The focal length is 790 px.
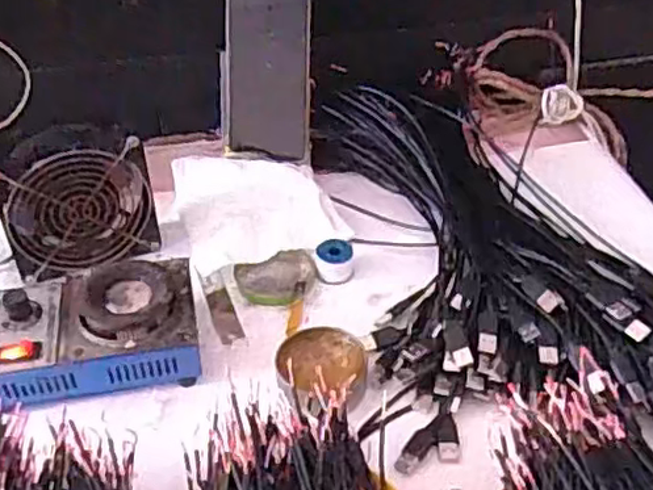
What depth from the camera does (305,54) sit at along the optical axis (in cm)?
72.9

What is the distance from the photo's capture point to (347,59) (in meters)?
0.798

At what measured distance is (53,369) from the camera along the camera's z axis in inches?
20.90

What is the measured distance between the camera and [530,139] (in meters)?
0.784

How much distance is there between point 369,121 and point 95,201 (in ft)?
0.833

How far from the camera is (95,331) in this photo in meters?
0.547

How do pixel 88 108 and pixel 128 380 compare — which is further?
pixel 88 108

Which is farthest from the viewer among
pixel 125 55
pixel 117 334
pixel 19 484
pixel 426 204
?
pixel 125 55

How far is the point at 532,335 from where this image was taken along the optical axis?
0.537 meters

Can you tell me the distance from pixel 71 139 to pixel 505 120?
0.431 m

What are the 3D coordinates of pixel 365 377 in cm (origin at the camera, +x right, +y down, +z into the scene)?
(2.8, 9.3, 55.4)

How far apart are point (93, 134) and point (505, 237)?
1.094 feet

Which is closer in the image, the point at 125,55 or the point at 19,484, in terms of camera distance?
the point at 19,484

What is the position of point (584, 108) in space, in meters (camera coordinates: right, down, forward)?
(0.258, -0.137, 0.809)

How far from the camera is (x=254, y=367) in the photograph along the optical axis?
57.6 centimetres

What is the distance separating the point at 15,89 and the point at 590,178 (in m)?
0.547

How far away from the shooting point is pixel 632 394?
0.513 metres

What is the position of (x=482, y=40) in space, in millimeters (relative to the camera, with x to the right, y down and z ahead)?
(157, -206, 811)

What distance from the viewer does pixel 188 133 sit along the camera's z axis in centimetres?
83.3

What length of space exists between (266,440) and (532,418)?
155 millimetres

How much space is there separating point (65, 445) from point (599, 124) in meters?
0.607

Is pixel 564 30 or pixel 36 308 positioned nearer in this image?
pixel 36 308

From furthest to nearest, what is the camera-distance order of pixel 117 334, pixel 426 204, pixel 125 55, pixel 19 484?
pixel 125 55 > pixel 426 204 > pixel 117 334 > pixel 19 484
